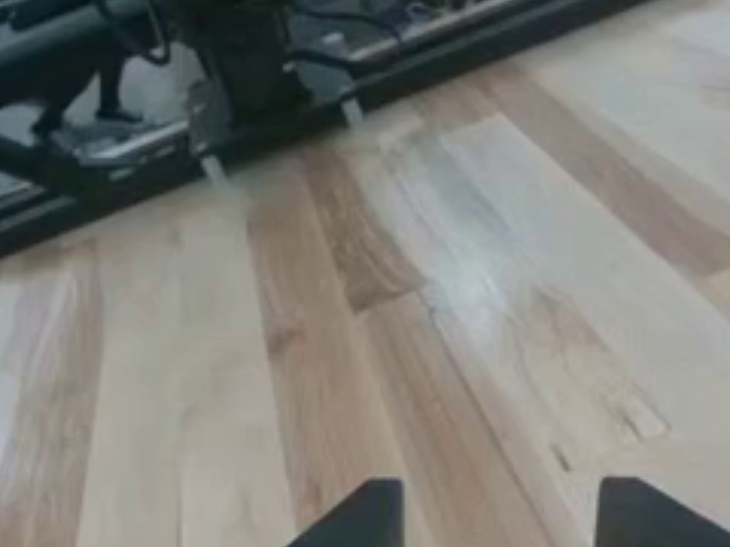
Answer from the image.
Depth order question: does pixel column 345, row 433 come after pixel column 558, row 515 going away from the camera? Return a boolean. true
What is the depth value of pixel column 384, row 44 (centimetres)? 79.3 cm
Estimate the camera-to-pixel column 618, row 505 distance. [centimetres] 10.3 cm
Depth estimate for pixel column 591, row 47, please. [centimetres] 69.1 cm
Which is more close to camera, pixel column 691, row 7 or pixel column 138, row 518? pixel column 138, row 518
